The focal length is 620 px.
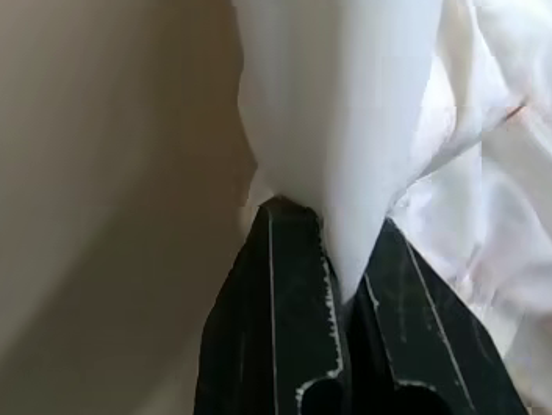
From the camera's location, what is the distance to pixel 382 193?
7.4cm

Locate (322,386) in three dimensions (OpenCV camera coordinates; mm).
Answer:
(4, 17, 60)

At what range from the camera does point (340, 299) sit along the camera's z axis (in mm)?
69

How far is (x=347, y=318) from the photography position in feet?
0.227

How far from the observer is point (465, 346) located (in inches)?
2.55

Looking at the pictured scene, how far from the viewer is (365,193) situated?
73 millimetres

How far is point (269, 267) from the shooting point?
0.227ft

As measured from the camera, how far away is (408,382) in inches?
2.39

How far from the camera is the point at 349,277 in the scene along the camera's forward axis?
0.071m

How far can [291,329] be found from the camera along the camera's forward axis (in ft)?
0.208

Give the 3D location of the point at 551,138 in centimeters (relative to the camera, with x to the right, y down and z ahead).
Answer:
(6.3, -1.6, 14.0)

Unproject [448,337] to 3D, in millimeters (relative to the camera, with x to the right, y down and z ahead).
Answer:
(18, 14, 65)
